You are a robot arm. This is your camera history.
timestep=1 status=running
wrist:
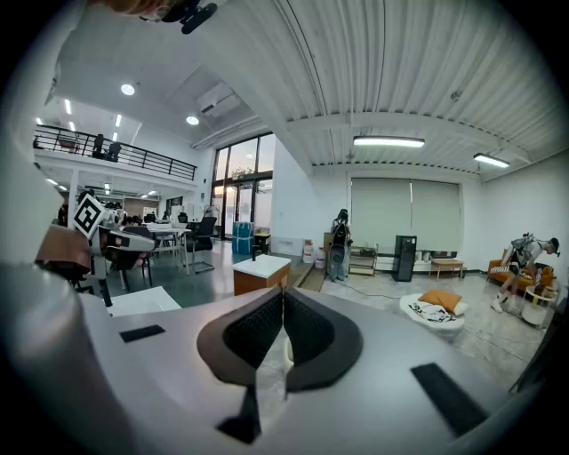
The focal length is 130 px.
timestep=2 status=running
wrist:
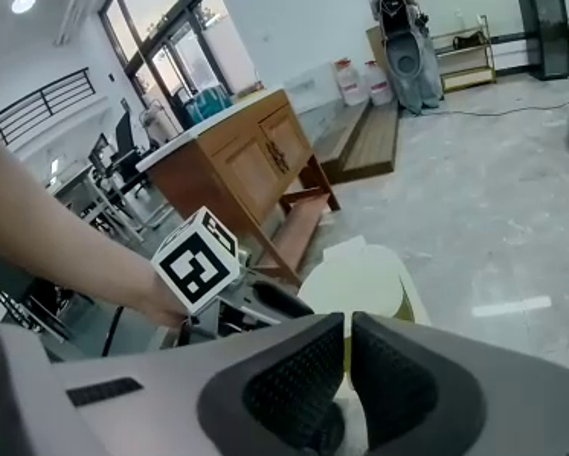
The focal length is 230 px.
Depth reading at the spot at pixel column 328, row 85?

The spot at pixel column 328, row 85 appears at a camera distance of 8.9 feet.

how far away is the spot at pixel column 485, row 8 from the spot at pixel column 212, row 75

As the crow flies, the spot at pixel column 212, row 75 to the spot at pixel column 485, row 8 is 14.6 feet.

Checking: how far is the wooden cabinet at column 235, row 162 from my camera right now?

The wooden cabinet at column 235, row 162 sits 2.5 feet from the camera.

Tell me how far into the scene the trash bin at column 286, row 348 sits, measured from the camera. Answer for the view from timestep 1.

The distance between the lens and the trash bin at column 286, row 348 is 2.4 feet.

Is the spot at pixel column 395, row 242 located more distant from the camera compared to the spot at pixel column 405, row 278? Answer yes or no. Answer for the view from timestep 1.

yes

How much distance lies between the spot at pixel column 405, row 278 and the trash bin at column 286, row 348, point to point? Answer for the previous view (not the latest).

Straight-line distance, the spot at pixel column 405, row 278 to the trash bin at column 286, row 348: 10.4 feet.

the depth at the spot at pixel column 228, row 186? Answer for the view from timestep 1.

The spot at pixel column 228, row 186 is at a depth of 18.4 feet.

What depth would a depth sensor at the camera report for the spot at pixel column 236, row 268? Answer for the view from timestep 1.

The z-distance from the camera to the spot at pixel column 236, row 268 is 4.0 feet.

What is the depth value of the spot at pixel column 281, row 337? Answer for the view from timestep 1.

The depth of the spot at pixel column 281, row 337 is 3.5 feet.

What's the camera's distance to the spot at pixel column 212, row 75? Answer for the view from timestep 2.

In camera coordinates, the spot at pixel column 212, row 75 has a depth of 12.7 feet.

